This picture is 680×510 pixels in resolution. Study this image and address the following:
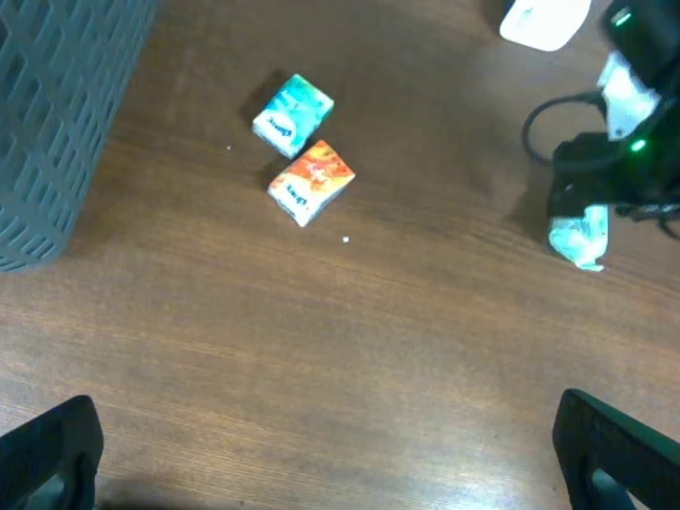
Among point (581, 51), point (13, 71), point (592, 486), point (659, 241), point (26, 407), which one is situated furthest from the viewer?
point (581, 51)

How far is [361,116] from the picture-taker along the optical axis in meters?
0.51

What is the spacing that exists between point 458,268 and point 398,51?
10.46 inches

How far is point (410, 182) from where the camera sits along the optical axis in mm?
506

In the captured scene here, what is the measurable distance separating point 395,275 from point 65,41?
33.9 cm

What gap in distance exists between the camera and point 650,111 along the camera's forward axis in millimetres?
343

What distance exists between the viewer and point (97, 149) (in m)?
0.42

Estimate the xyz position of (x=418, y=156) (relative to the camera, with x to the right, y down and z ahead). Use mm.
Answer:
(88, -110, 516)

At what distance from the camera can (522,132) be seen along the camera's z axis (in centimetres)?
55.6

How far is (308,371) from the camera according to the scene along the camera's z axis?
1.428 feet

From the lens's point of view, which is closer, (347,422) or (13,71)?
(13,71)

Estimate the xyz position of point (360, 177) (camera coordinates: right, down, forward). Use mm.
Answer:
(22, -83, 494)

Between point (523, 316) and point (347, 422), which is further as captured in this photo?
point (523, 316)

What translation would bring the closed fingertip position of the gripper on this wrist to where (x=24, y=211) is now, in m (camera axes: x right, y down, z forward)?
(-0.213, -0.064, 0.213)

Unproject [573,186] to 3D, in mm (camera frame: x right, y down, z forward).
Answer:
(200, -59, 397)

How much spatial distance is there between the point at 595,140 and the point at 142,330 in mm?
425

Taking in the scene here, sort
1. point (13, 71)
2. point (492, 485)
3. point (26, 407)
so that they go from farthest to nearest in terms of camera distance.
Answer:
point (492, 485) > point (26, 407) > point (13, 71)

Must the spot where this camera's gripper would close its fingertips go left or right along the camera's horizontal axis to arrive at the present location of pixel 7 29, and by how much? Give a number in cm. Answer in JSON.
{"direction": "left", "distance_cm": 16.6}

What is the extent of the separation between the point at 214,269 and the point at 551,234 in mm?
360

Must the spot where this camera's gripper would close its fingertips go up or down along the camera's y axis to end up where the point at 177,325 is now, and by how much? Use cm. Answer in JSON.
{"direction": "down", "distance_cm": 3.0}

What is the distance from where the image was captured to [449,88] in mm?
547

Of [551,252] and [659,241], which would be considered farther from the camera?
[659,241]

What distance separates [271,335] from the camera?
1.430ft

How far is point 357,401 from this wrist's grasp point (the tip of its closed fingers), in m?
0.36

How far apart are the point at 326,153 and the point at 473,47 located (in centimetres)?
26.0

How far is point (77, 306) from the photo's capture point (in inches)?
15.89

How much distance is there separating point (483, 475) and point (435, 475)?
0.05 meters
